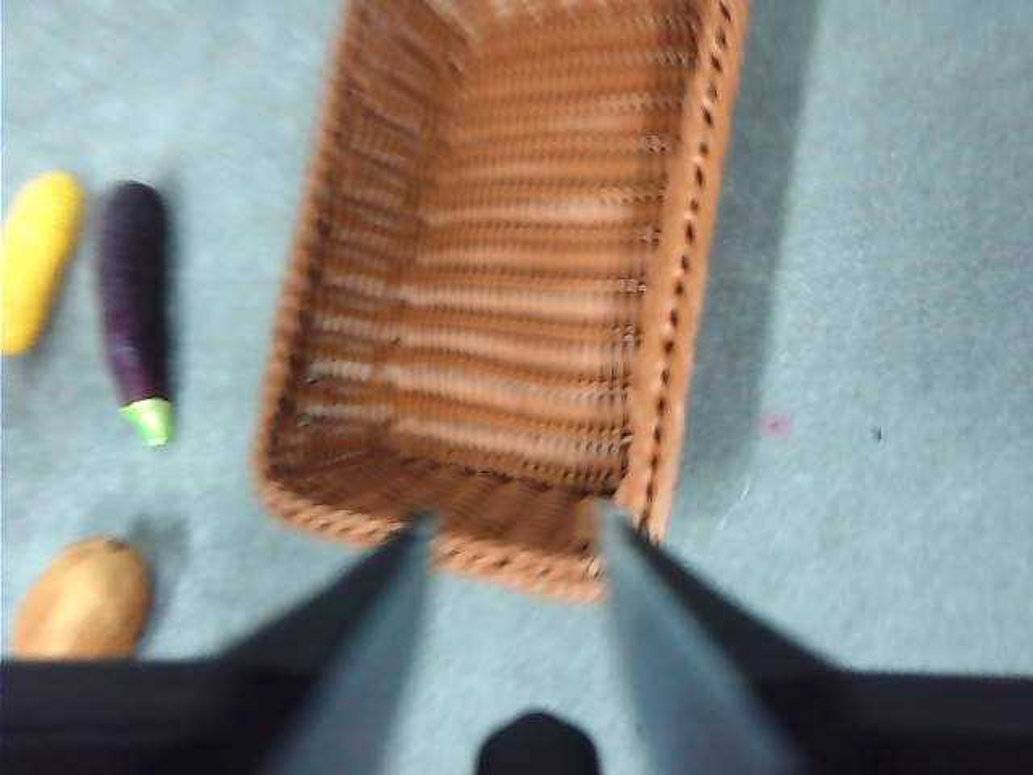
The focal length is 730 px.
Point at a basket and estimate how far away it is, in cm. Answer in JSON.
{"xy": [489, 315], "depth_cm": 33.9}
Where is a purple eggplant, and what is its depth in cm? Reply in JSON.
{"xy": [134, 225], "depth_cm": 44.4}
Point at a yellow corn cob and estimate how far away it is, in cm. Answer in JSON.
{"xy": [41, 230], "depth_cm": 47.4}
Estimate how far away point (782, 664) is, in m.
0.080
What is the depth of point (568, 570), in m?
0.237
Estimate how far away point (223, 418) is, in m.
0.423
